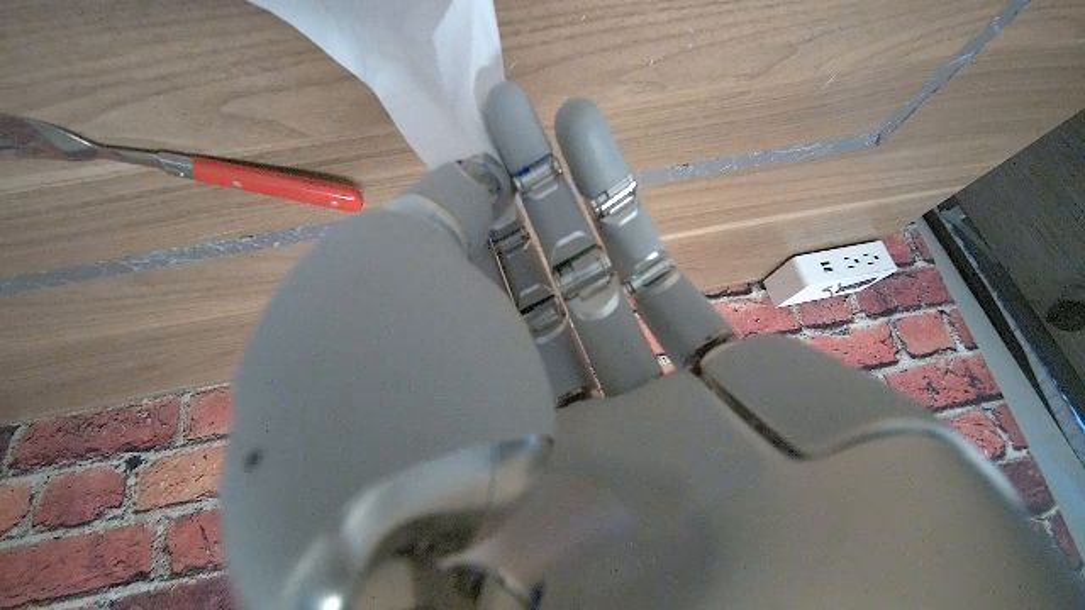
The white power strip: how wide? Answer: ~6.6 centimetres
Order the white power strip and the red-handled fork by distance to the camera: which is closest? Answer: the red-handled fork
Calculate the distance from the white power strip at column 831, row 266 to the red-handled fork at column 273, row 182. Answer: ~64.5 centimetres
